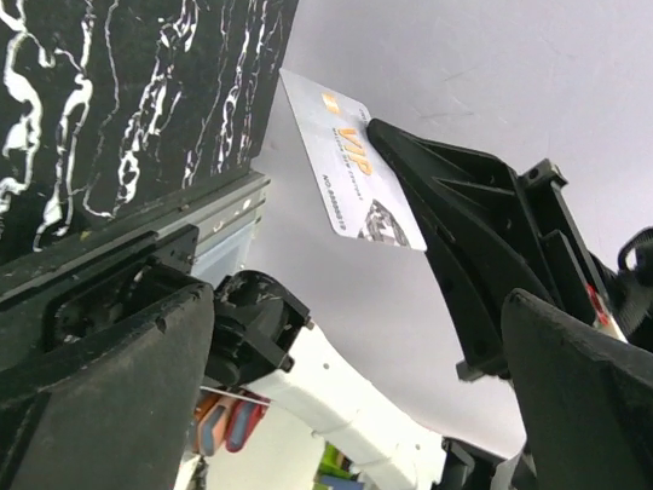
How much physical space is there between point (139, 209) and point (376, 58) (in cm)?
33.8

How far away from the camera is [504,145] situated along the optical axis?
1.995 feet

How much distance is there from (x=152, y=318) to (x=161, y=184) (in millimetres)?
366

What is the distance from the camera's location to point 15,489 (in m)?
0.069

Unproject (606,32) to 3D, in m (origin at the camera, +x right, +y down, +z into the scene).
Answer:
(0.305, -0.232, 0.541)

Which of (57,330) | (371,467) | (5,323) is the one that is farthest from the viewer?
(371,467)

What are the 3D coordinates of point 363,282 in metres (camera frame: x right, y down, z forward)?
(0.053, 0.052, 0.733)

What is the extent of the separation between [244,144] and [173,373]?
0.506 meters

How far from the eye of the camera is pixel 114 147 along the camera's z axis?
0.375 m

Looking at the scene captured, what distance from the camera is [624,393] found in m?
0.078

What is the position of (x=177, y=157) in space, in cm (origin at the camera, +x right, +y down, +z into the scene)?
(-13.0, -7.6, 46.7)

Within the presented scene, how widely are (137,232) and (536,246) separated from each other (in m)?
0.339

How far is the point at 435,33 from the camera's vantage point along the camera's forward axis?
0.591 metres

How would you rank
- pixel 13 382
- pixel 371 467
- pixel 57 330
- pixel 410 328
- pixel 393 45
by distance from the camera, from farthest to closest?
pixel 410 328 → pixel 393 45 → pixel 371 467 → pixel 57 330 → pixel 13 382

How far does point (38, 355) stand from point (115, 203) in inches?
4.77

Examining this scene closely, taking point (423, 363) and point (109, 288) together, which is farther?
point (423, 363)

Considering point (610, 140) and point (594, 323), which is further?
point (610, 140)

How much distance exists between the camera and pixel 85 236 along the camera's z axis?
15.19 inches

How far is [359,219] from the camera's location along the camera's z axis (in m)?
0.193

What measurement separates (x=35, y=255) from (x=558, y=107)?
0.534 meters

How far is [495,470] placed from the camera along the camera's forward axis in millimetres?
492

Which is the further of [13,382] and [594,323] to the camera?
[594,323]

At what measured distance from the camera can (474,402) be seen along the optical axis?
0.745m
